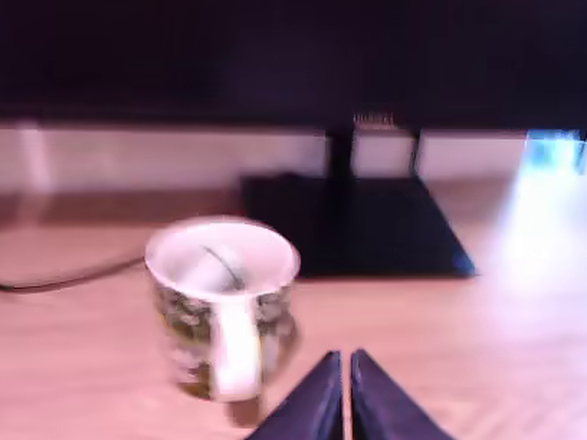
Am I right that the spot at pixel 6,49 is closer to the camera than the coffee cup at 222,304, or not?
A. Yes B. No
B
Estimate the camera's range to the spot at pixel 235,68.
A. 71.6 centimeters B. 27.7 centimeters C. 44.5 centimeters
C
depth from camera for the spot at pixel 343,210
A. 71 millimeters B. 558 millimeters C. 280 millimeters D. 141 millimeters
B
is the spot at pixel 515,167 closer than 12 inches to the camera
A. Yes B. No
B
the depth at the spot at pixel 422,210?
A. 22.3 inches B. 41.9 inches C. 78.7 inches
A
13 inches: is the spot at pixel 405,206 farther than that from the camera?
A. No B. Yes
B
